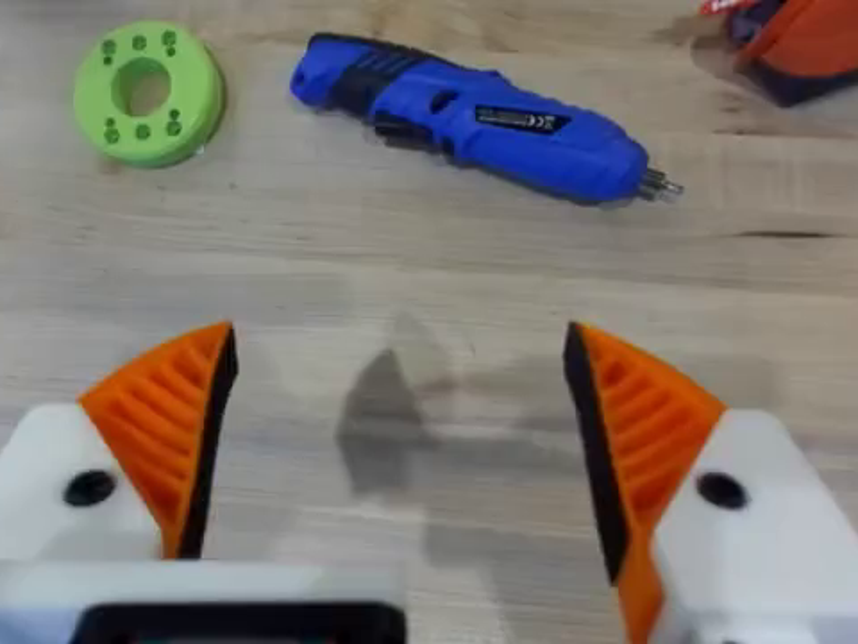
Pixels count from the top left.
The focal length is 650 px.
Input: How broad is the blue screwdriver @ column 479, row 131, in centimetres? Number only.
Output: 5.4
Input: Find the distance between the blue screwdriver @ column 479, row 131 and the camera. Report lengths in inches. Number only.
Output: 14.0
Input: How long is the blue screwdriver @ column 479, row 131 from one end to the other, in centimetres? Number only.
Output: 21.9
